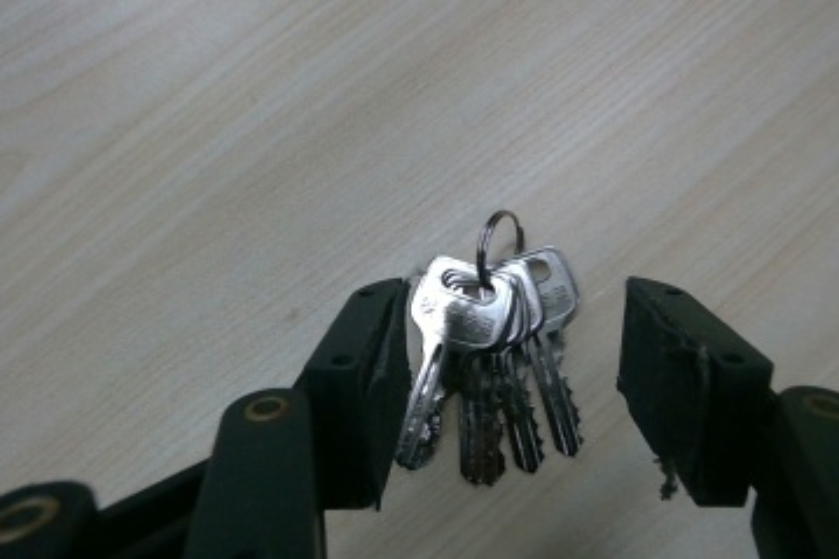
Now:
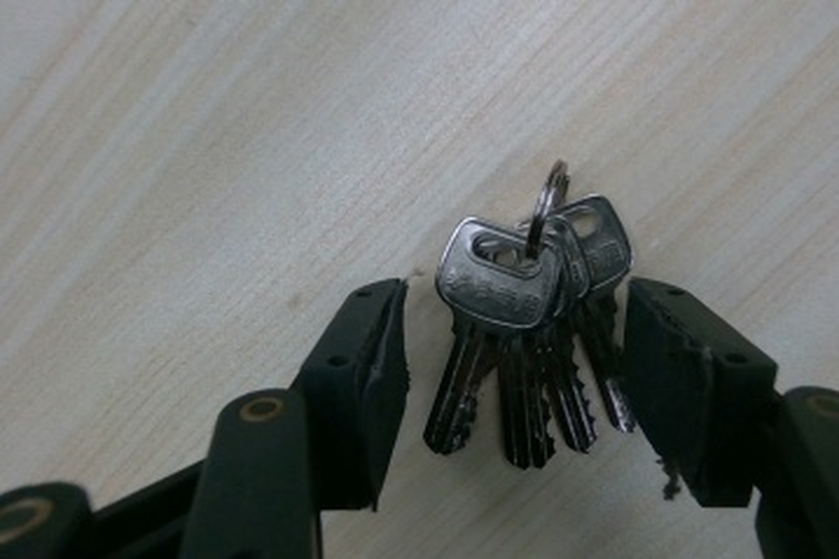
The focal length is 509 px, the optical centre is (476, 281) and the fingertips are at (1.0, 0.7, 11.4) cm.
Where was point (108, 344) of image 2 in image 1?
[124, 339]
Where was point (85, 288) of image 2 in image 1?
[116, 289]
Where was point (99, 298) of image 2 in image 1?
[127, 297]
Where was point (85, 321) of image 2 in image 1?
[110, 315]
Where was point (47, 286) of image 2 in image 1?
[85, 284]
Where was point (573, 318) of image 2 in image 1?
[525, 346]
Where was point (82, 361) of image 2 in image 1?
[96, 352]
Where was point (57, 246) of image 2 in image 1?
[102, 253]
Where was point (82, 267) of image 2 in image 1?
[119, 271]
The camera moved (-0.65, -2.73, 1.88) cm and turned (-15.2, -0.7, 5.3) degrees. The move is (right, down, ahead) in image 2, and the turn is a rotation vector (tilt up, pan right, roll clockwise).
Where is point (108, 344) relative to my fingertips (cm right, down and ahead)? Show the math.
Match in image 1: (124, 339)
Lens distortion: small
Corrected for the turn = (124, 339) rotated by (15.2, 0.7, -5.3) degrees = (135, 235)
Parallax in y = 235 - 344 = -109 px
Pixels from centre = 235 - 281 = -46 px
Depth = (focal length * move down - pixels from centre * move ahead) / parallax = (509 * (-2.73) - (-46) * 1.88) / (-109) = (-1389.57 - (-86.48)) / (-109) = -1303.09 / (-109) = 12.0 cm
Right of the camera = (x - centre x) * depth / focal length = (108 - 476) * 12.0 / 509 = -8.7 cm
Down from the camera = (y - centre y) * depth / focal length = (344 - 281) * 12.0 / 509 = 1.5 cm
Offset = (right, down, depth) - fingertips = (-8.7, 1.5, 12.0) - (1.0, 0.7, 11.4) = (-9.7, 0.8, 0.6) cm
Between the fingers? no
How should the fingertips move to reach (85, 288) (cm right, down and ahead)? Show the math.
Match in image 1: (116, 289)
Lens distortion: small
Corrected for the turn = (116, 289) rotated by (15.2, 0.7, -5.3) degrees = (113, 186)
Parallax in y = 186 - 288 = -102 px
Pixels from centre = 186 - 281 = -95 px
Depth = (focal length * move down - pixels from centre * move ahead) / parallax = (509 * (-2.73) - (-95) * 1.88) / (-102) = (-1389.57 - (-178.6)) / (-102) = -1210.97 / (-102) = 11.9 cm
Right of the camera ~ -9.3 cm
Down from the camera ~ 0.2 cm
Offset = (right, down, depth) - fingertips = (-9.3, 0.2, 11.9) - (1.0, 0.7, 11.4) = (-10.3, -0.5, 0.5) cm
Between the fingers? no
